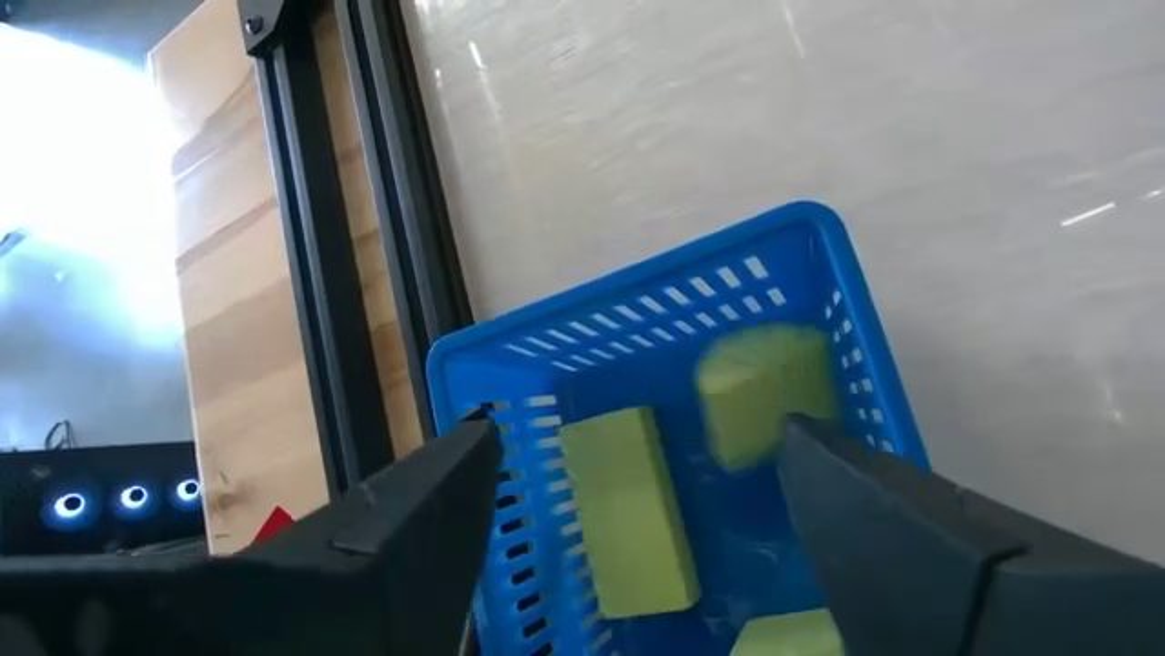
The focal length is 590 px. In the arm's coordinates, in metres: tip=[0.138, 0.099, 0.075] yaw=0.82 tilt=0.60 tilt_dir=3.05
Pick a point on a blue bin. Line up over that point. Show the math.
Blue bin: pixel (545, 356)
Spot straight below the gripper: (704, 425)
Gap right in the picture ≈ -0.046 m
Gap up in the picture ≈ 0.020 m
Picture right, in the arm's axes = (cos(yaw), sin(yaw)) = (cos(0.82), sin(0.82)) = (0.682, 0.731)
Picture up, in the arm's axes = (-sin(yaw), cos(yaw)) = (-0.731, 0.682)
Move = gap right × picture right + gap up × picture up = -0.046 × (0.682, 0.731) + 0.020 × (-0.731, 0.682) = (-0.046, -0.020) m
Target = tip + move = (0.138, 0.099) + (-0.046, -0.020) = (0.092, 0.079) m
Length of the move = √((-0.046)² + (-0.020)²) = 0.050 m
Lined up already (within 0.02 m)? 0.050 ≥ 0.02, so no
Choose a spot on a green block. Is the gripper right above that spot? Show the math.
Green block: pixel (765, 387)
Spot straight below the gripper: (704, 425)
Gap right in the picture ≈ 0.017 m
Gap up in the picture ≈ 0.010 m
Picture right, in the arm's axes = (cos(yaw), sin(yaw)) = (cos(0.82), sin(0.82)) = (0.682, 0.731)
Picture up, in the arm's axes = (-sin(yaw), cos(yaw)) = (-0.731, 0.682)
Move = gap right × picture right + gap up × picture up = 0.017 × (0.682, 0.731) + 0.010 × (-0.731, 0.682) = (0.004, 0.019) m
Target = tip + move = (0.138, 0.099) + (0.004, 0.019) = (0.142, 0.118) m
Length of the move = √(0.004² + 0.019²) = 0.019 m
Lined up (within 0.02 m)? 0.019 < 0.02, so yes
